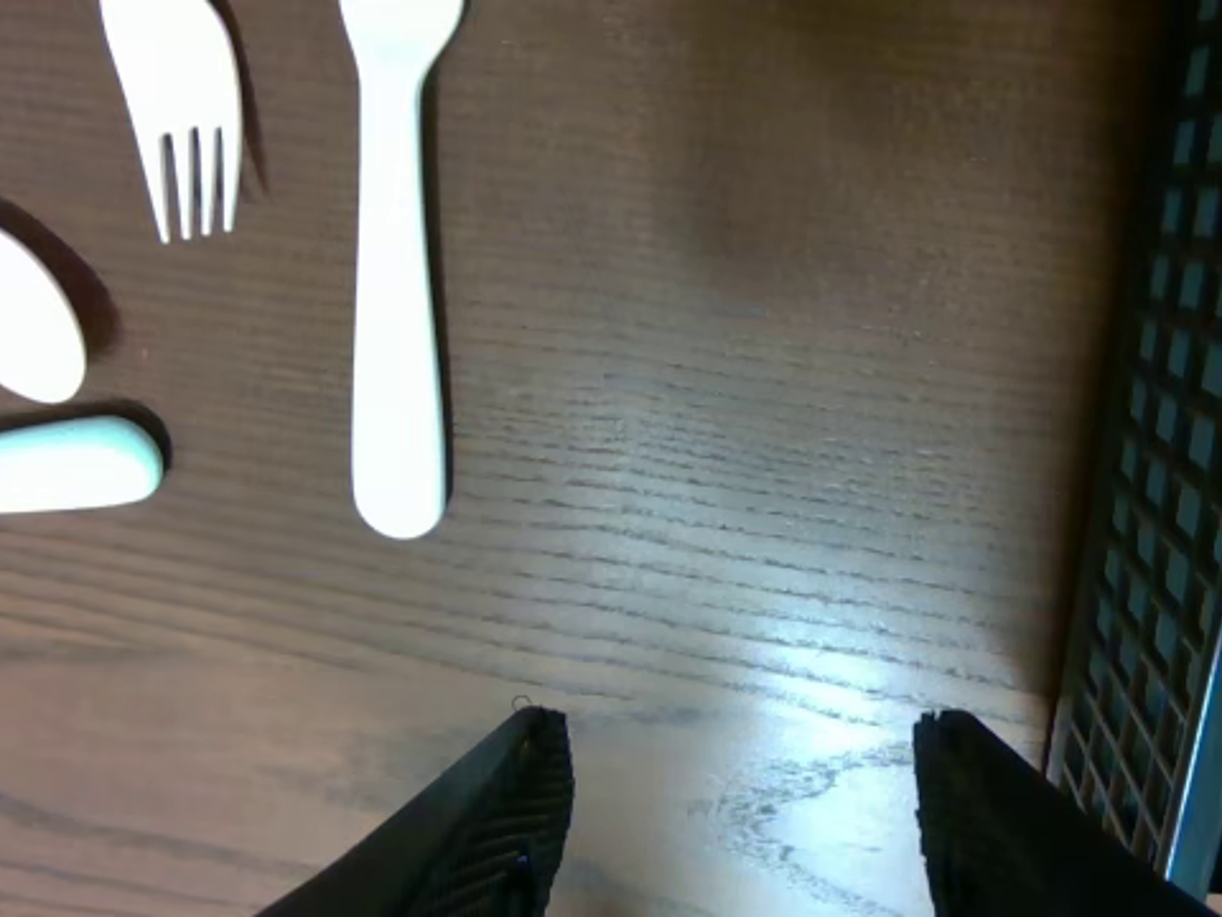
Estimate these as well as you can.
Counting the white handle near (77, 462) and the long handle near (400, 487), how many lie further left in the image than the long handle near (400, 487): one or none? Format: JSON
=> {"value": "one"}
Slicing the image top to bottom at a point between the white handle near (77, 462) and the long handle near (400, 487), would the white handle near (77, 462) be in the left or right half? Format: JSON
=> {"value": "left"}
